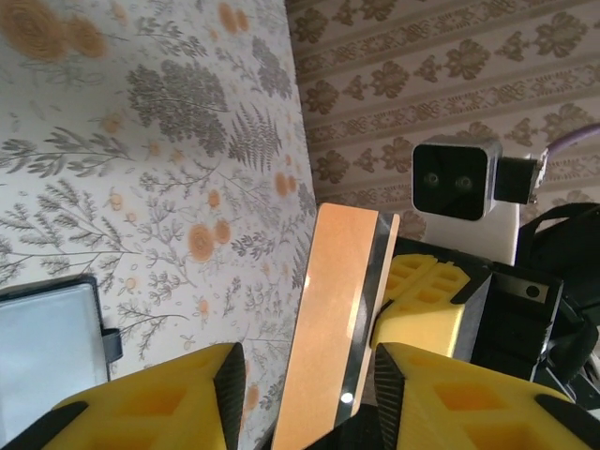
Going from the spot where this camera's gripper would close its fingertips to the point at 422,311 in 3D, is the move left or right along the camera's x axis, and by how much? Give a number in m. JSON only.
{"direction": "right", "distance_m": 0.047}

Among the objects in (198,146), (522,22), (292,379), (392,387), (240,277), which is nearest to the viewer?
(392,387)

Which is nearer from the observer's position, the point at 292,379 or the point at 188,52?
the point at 292,379

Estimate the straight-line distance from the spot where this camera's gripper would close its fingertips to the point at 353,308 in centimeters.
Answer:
4.1

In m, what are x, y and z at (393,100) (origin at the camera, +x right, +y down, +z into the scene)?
(0.168, -0.233, 0.680)

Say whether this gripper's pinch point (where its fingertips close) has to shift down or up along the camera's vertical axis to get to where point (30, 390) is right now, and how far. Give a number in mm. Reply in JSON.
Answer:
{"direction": "down", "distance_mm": 63}

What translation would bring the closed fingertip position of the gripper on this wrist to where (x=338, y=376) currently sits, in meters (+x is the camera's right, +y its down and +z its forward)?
(0.011, 0.021, 0.039)

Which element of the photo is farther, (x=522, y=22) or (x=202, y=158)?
(x=522, y=22)

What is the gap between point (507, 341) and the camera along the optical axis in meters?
0.187

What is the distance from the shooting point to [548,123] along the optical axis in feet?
1.918

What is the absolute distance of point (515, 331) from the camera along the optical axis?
18.5cm

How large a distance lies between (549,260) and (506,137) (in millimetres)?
454

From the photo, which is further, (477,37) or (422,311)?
(477,37)

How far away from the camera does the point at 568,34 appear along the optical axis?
56.1 centimetres

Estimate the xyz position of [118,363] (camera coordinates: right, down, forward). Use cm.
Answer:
(-14.2, 10.6, 27.9)

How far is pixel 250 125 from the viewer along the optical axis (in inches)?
19.89

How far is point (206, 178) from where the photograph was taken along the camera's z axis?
403 mm

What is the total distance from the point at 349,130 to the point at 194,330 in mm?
504

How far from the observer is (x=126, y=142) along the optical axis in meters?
0.308

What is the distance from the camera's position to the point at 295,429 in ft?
0.394

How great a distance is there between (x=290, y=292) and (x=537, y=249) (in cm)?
37.4

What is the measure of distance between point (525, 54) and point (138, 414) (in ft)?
2.371

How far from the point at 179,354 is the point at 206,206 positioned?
0.153 meters

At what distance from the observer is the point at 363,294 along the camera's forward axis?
0.133 metres

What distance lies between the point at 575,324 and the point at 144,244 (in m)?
0.336

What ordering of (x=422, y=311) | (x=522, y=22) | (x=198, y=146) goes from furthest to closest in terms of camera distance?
(x=522, y=22), (x=198, y=146), (x=422, y=311)

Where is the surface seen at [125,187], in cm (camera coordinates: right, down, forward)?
(-14.8, -3.2, 30.3)
